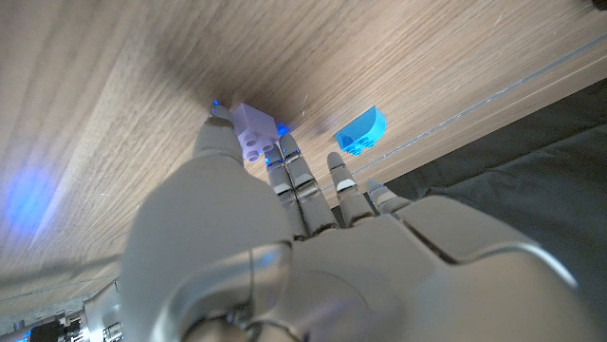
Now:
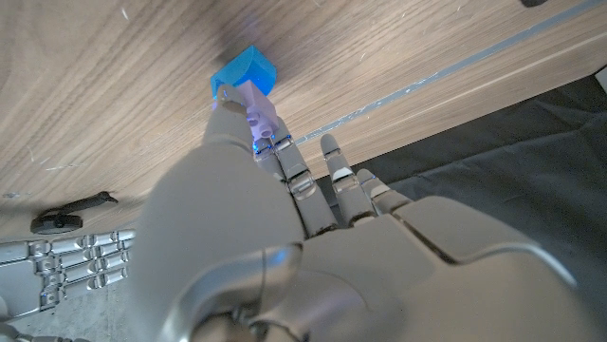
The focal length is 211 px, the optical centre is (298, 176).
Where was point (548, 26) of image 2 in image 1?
out of view
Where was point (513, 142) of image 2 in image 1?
out of view
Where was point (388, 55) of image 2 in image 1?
[480, 81]
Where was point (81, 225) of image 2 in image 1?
hidden
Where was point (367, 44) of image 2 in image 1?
[465, 79]
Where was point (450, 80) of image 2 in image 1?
[536, 80]
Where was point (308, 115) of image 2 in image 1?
[395, 139]
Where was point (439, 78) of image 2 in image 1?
[525, 82]
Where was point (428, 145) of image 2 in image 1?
[502, 138]
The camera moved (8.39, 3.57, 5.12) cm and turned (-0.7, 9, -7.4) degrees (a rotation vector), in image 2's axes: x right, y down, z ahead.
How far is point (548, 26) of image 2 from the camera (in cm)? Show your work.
Same point in image 1: out of view, so can't triangulate
Depth ~ 23.2 cm
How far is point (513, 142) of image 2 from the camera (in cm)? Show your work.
Same point in image 1: out of view, so can't triangulate
Depth ~ 42.3 cm
